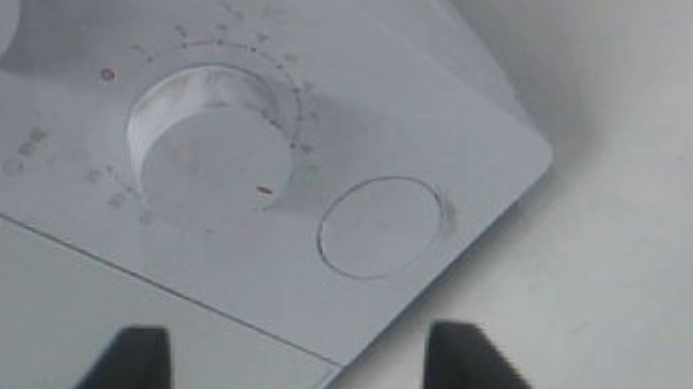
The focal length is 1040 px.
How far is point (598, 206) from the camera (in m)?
0.291
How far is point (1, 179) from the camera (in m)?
0.247
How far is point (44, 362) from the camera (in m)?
0.285
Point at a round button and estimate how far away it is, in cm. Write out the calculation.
Location: (377, 227)
Edge pixels: (336, 271), (424, 183)
Size in pixels = √((424 − 336)² + (271 − 183)²) = 124 px
Actual size ≈ 3.6 cm
Distance from the camera = focal length × actual size / size in pixels = 1040 × 3.6 / 124 = 30.2 cm
